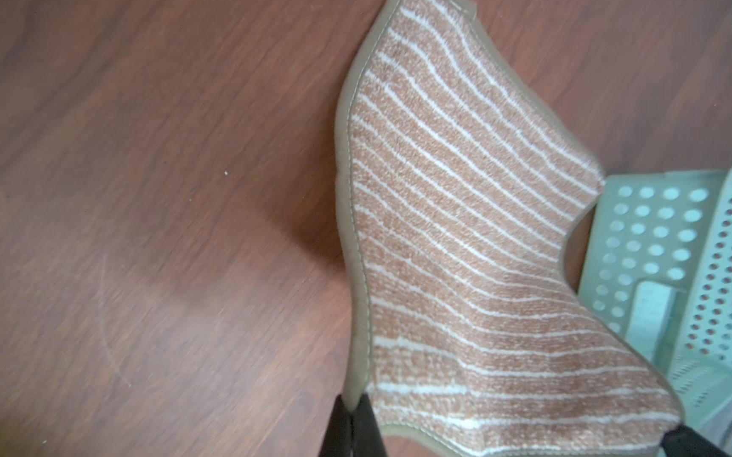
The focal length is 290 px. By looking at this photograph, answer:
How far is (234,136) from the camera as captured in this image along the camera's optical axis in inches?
5.21

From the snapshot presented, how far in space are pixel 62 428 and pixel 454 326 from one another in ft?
0.660

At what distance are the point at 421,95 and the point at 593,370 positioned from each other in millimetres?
192

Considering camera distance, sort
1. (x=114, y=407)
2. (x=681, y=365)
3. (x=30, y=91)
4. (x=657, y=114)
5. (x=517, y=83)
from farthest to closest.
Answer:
(x=657, y=114)
(x=681, y=365)
(x=517, y=83)
(x=114, y=407)
(x=30, y=91)

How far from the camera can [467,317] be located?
7.65 inches

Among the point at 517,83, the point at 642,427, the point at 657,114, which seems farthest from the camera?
the point at 657,114

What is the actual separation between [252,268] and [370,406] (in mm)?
92

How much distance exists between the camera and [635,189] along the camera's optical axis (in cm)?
26.3

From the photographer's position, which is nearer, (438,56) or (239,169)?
(239,169)

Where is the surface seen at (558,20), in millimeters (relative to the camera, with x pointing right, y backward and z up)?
(140, -218, 142)

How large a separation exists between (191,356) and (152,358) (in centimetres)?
1.6

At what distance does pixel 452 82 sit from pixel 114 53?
169 millimetres

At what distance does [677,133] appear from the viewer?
33.9 cm

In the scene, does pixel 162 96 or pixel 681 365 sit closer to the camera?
pixel 162 96

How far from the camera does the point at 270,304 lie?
154 mm

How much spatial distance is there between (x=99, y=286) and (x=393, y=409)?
131 millimetres

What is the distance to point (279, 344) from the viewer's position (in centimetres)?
16.1

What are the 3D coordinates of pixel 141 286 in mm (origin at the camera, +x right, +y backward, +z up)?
(-102, -125, -25)

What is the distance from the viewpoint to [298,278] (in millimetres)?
159

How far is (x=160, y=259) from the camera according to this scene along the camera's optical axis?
0.415ft

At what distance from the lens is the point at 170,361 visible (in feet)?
0.446

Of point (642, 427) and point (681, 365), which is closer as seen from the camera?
point (642, 427)

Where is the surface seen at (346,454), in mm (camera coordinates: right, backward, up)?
(-5, -66, -50)
